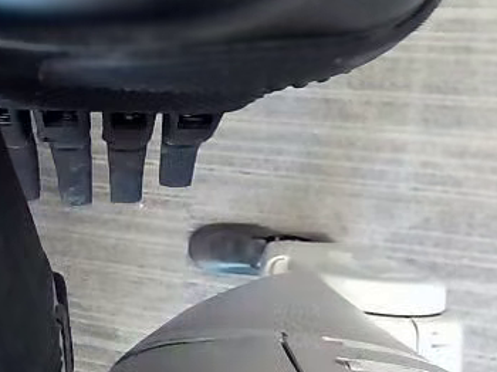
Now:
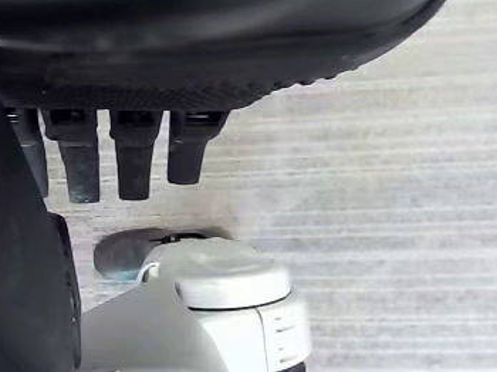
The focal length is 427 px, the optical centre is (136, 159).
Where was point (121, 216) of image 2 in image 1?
[221, 207]
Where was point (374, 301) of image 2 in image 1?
[487, 337]
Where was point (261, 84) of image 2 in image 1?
on the gripper
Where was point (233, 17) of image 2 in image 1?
on the gripper
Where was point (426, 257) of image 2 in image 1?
out of view
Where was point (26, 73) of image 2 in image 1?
on the gripper
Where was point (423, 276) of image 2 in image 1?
out of view
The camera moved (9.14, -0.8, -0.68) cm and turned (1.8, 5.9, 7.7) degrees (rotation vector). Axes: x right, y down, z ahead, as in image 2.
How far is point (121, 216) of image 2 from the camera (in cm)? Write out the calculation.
Match in image 1: (221, 207)
Lens distortion: small
Corrected for the turn = (221, 207) rotated by (-1.8, -5.9, -7.7) degrees = (183, 211)
Parallax in x = 183 − 121 = 62 px
Pixels from centre = 183 − 136 = 47 px
Depth = (focal length × move right − pixels from centre × move ahead) / parallax = (427 × 9.14 − 47 × (-0.68)) / 62 = (3902.78 − (-31.96)) / 62 = 3934.74 / 62 = 63.5 cm
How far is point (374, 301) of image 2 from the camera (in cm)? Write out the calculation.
Match in image 1: (487, 337)
Lens distortion: small
Corrected for the turn = (487, 337) rotated by (-1.8, -5.9, -7.7) degrees = (442, 296)
Parallax in x = 442 − 374 = 68 px
Pixels from centre = 442 − 136 = 306 px
Depth = (focal length × move right − pixels from centre × move ahead) / parallax = (427 × 9.14 − 306 × (-0.68)) / 68 = (3902.78 − (-208.08)) / 68 = 4110.86 / 68 = 60.5 cm
